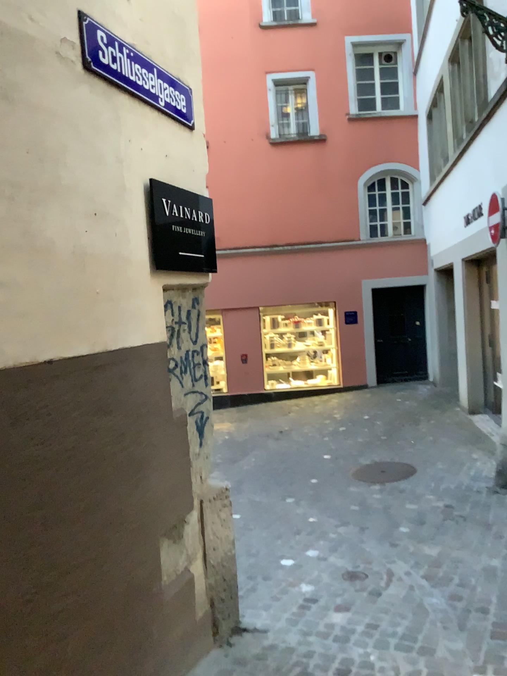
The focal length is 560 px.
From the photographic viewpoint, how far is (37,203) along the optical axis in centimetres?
183

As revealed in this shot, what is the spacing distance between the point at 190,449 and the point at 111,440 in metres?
0.63

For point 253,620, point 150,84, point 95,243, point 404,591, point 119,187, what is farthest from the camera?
point 404,591

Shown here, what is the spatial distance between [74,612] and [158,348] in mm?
1087

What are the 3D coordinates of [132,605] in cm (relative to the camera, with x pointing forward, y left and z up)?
(222, 48, -108)

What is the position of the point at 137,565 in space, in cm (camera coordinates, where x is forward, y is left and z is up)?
(228, 47, -95)

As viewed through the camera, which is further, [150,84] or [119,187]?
[150,84]

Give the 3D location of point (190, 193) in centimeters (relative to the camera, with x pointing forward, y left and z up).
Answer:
(281, 31, 69)

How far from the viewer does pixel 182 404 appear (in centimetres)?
273

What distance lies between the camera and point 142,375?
2.41 meters

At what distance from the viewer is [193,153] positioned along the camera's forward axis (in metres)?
2.90

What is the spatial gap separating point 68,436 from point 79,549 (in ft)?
1.31

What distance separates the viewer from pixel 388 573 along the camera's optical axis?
12.4 feet

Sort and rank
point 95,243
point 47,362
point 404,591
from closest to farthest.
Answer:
point 47,362, point 95,243, point 404,591

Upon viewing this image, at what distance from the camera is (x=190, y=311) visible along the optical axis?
9.40 feet

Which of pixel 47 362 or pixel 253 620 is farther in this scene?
pixel 253 620

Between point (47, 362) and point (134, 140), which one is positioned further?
point (134, 140)

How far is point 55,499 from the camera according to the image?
1.85 meters

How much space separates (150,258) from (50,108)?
76 centimetres

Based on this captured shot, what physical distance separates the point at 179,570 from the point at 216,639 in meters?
0.62

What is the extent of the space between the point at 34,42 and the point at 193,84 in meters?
1.22

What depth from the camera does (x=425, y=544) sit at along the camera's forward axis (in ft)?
13.8

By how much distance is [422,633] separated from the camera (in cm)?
299
